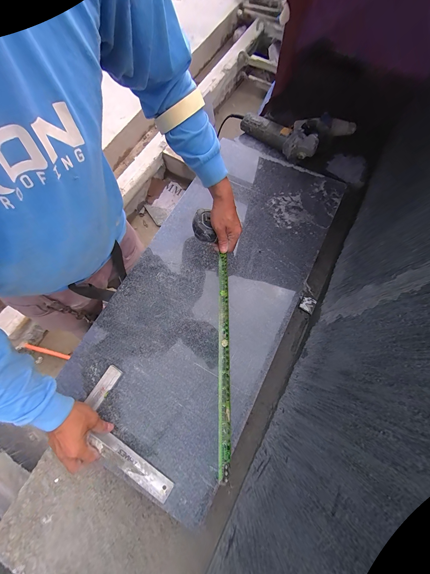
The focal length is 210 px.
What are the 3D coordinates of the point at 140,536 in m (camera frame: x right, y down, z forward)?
(-0.153, 0.514, 0.435)

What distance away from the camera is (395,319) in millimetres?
270

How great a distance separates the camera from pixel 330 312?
0.46 m

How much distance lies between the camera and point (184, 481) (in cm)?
43.0

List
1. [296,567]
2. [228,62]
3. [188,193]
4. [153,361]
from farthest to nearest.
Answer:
[228,62]
[188,193]
[153,361]
[296,567]

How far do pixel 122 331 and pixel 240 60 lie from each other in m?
2.60

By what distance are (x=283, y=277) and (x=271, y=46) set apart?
7.726 feet

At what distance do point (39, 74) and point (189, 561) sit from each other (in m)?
0.76

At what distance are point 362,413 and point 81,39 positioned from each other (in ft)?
1.48

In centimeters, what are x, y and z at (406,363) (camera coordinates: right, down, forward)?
(20.3, 8.2, 22.4)

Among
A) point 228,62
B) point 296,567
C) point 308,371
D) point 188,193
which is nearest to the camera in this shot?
point 296,567

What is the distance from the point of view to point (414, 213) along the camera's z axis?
1.136ft

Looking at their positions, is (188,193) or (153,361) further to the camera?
(188,193)

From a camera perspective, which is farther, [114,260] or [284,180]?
[284,180]

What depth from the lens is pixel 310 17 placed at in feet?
2.05

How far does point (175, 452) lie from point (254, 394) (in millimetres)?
206

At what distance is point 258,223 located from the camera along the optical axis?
61.3 centimetres

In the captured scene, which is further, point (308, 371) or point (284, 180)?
point (284, 180)

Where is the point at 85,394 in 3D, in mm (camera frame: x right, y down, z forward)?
(-295, 246, 481)

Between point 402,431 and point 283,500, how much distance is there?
0.22 meters

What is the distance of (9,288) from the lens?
0.29 m

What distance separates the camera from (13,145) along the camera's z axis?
0.17 m

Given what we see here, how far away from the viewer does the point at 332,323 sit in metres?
0.42
